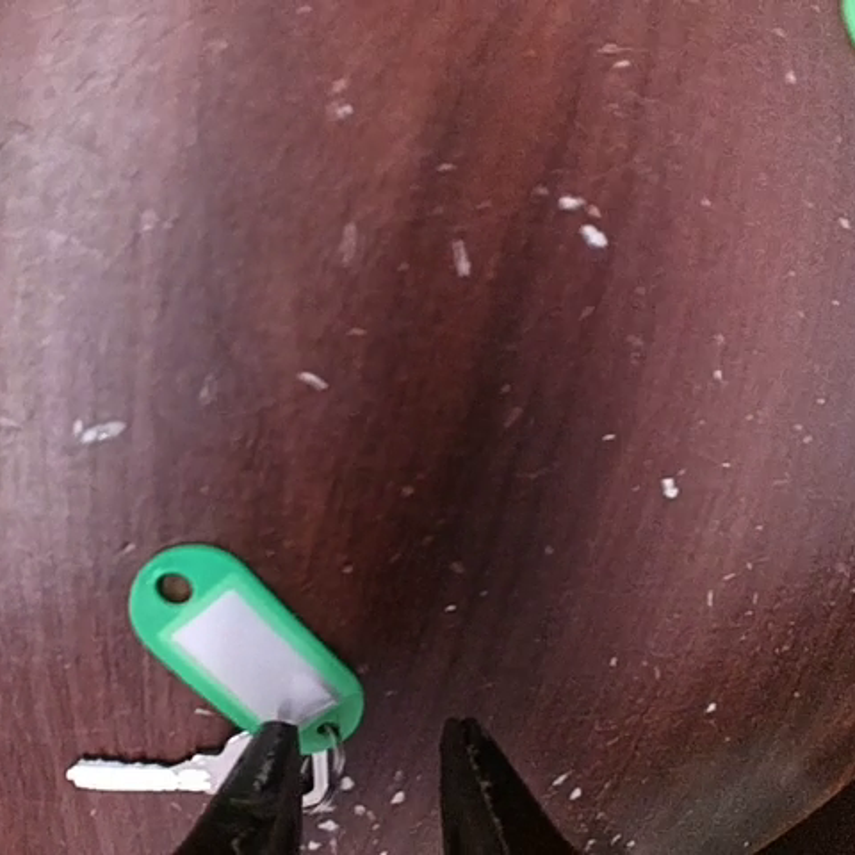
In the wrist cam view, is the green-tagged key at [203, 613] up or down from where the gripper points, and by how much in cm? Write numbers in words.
Up two centimetres
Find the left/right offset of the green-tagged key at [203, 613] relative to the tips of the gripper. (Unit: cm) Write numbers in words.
Left three centimetres
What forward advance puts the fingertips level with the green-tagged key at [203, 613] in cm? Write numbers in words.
One centimetre
